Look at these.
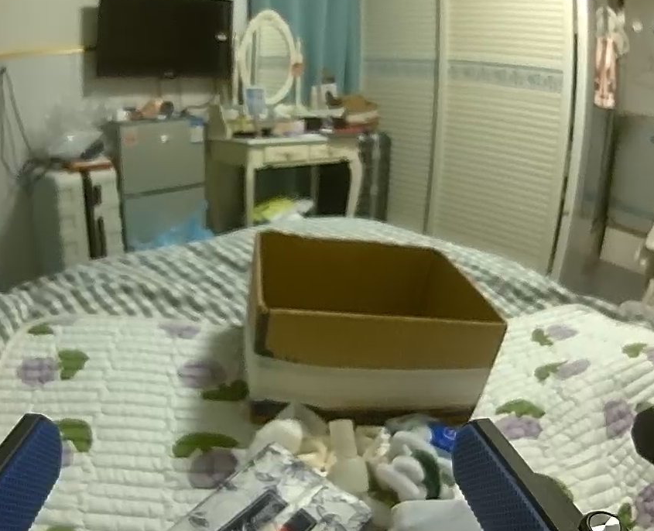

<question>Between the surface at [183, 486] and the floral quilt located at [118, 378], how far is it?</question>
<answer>My estimate is 0.13m.</answer>
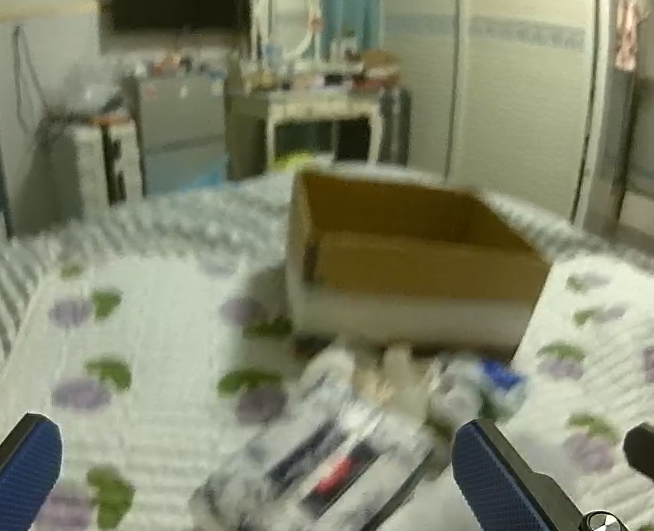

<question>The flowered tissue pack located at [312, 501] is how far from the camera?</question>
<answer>0.21m from the camera.</answer>
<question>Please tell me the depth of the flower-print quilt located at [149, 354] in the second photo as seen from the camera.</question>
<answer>Maybe 0.37m.</answer>
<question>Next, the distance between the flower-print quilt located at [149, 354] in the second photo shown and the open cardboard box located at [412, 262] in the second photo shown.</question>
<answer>About 0.22m.</answer>
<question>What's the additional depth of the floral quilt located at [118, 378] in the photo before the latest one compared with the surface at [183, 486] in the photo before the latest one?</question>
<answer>By about 0.08m.</answer>
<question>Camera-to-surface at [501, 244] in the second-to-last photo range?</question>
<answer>Maybe 2.50m.</answer>
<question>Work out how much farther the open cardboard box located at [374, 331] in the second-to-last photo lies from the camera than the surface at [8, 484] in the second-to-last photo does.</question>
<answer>About 0.29m further away.</answer>
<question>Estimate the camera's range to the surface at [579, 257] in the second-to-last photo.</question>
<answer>2.58m from the camera.</answer>
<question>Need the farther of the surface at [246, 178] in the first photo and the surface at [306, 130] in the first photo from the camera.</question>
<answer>Probably the surface at [306, 130] in the first photo.</answer>
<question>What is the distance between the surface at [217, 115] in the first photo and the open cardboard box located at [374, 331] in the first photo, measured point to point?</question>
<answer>approx 2.12m</answer>
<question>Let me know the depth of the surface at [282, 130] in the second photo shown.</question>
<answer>The surface at [282, 130] in the second photo shown sits about 2.38m away.</answer>
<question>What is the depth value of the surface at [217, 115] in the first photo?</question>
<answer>Roughly 2.25m.</answer>
